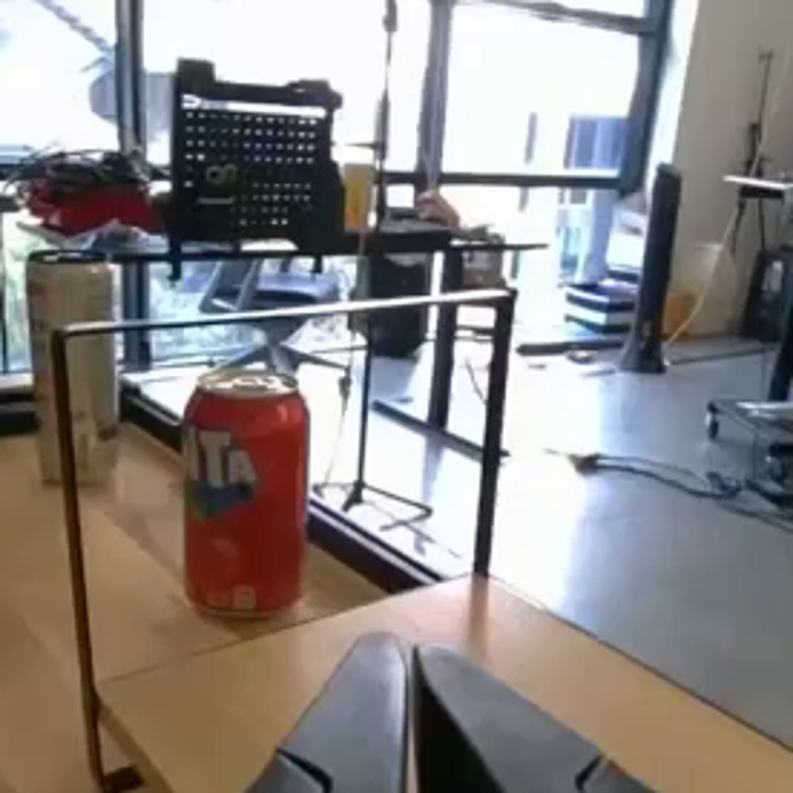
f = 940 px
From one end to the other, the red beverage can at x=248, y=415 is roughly 126 millimeters.
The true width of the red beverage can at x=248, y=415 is 61 millimeters.
